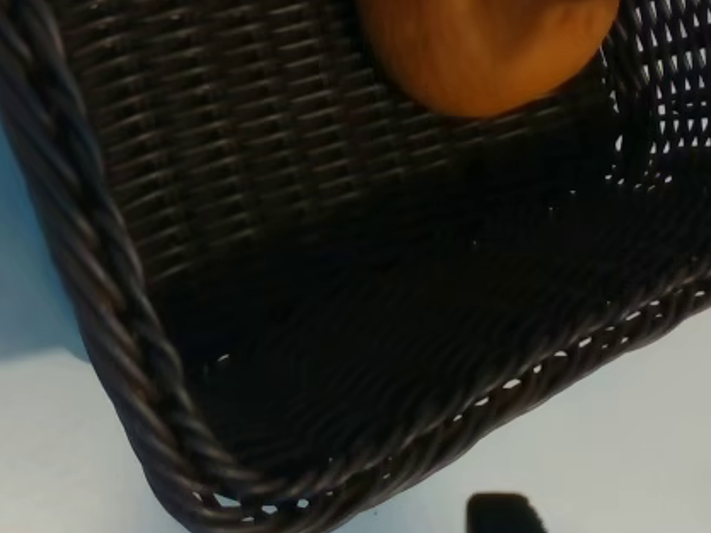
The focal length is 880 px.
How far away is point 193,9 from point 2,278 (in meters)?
0.10

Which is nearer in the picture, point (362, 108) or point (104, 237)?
point (104, 237)

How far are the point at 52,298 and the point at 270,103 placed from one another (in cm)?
9.3

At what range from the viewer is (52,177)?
0.17 metres

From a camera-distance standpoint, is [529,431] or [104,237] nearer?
[104,237]

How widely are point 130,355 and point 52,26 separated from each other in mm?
65

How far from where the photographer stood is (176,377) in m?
0.18

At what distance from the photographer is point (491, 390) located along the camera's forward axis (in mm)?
226

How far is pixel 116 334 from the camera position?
174 mm

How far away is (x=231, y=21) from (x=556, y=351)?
14.2cm

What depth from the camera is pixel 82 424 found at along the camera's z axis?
0.928ft

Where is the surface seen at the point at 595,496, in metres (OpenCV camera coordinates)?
(0.104, 0.100, 0.389)

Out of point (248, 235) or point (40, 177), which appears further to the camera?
point (248, 235)

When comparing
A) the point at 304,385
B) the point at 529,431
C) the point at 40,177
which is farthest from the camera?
the point at 529,431

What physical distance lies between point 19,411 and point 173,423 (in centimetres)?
11.4

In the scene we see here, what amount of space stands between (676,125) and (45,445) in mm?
250

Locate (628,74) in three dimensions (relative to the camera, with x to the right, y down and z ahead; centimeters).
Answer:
(10.6, -7.5, 34.6)

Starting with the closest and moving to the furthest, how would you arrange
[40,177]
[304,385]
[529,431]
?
[40,177]
[304,385]
[529,431]

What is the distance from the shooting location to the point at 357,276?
29.8cm

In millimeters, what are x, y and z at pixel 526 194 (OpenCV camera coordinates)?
(64, -27, 332)

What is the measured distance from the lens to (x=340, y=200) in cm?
29.8

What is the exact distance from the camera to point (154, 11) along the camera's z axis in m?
0.26

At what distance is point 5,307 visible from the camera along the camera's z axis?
267 millimetres
